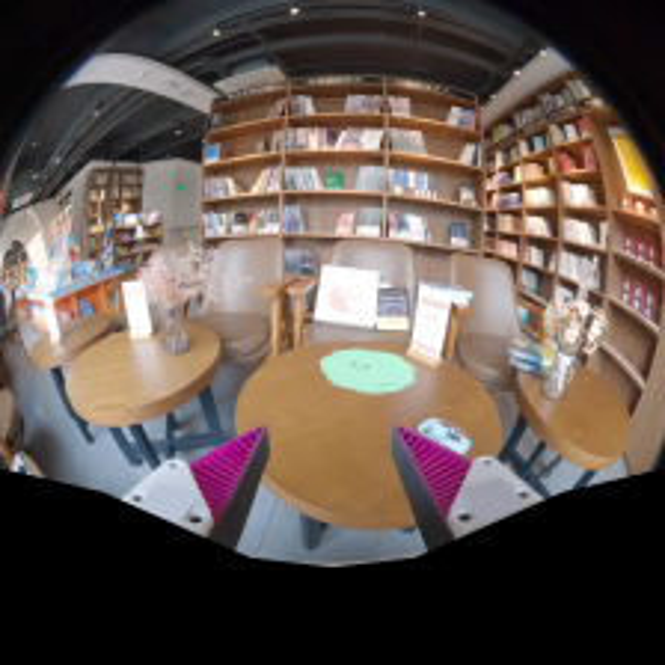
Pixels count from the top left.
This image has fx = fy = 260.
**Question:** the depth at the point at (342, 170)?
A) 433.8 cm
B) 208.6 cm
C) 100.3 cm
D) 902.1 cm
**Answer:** B) 208.6 cm

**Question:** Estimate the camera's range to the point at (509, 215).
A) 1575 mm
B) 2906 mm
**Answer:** B) 2906 mm

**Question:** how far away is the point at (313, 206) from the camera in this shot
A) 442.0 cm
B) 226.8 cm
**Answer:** B) 226.8 cm

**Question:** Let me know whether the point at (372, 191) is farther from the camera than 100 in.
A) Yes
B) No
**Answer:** B) No

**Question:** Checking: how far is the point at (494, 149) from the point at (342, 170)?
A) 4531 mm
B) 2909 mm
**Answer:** B) 2909 mm

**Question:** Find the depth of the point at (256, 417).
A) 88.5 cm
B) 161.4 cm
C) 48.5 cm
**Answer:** C) 48.5 cm

